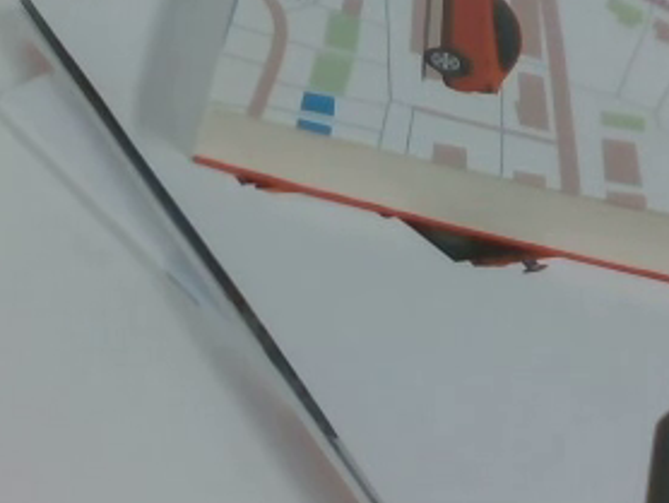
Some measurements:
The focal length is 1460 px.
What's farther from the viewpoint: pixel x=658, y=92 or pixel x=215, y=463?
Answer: pixel x=658, y=92
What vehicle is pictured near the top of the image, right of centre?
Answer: It is a printed picture of a red-orange car.
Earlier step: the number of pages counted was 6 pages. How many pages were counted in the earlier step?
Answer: The earlier step counted 6 pages.
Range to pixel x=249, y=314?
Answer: roughly 30.1 cm
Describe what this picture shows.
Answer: A close, slightly blurry view shows white printed material with a street map and a red-orange car at the top, and a dark diagonal edge running down the left side.
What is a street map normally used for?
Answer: A street map is normally used for finding your way around a place.
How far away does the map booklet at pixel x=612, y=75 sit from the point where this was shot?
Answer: roughly 36.7 cm
